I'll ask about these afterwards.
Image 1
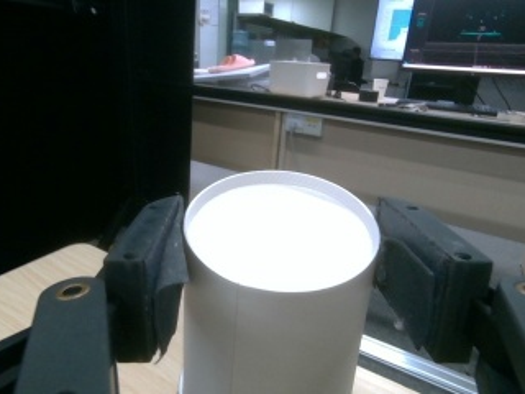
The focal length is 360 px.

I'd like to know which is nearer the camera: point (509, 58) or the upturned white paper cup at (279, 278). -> The upturned white paper cup at (279, 278) is in front.
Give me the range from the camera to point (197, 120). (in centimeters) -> 188 centimeters from the camera.
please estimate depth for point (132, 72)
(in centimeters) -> Maybe 120 centimeters.
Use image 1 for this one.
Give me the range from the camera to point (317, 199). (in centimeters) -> 11 centimeters or so.
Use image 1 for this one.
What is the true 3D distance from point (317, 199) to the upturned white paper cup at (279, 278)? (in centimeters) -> roughly 4 centimeters
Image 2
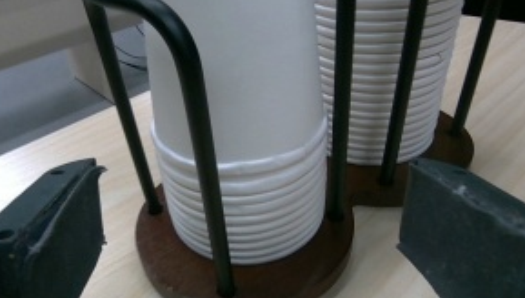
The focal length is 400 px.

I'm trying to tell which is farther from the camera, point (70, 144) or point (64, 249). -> Farther: point (70, 144)
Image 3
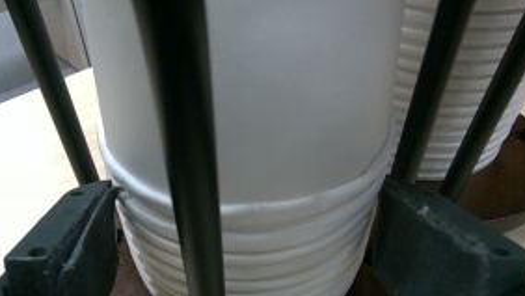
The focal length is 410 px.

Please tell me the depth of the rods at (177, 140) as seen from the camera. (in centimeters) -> Maybe 4 centimeters.
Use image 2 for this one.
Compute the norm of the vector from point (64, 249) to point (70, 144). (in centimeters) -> They're about 23 centimeters apart.
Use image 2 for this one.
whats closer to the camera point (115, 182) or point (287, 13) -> Point (287, 13) is closer to the camera.
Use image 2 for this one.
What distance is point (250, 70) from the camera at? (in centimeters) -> 13 centimeters.
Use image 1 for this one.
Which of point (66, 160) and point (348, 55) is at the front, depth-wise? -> Pretty sure it's point (66, 160).
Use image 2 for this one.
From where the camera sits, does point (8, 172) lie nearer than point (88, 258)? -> No.
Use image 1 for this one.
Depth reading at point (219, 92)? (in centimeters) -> I'd say 119 centimeters.
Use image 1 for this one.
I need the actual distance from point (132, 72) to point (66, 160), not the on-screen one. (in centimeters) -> About 38 centimeters.
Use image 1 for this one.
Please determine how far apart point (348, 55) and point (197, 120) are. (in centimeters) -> Roughly 256 centimeters.
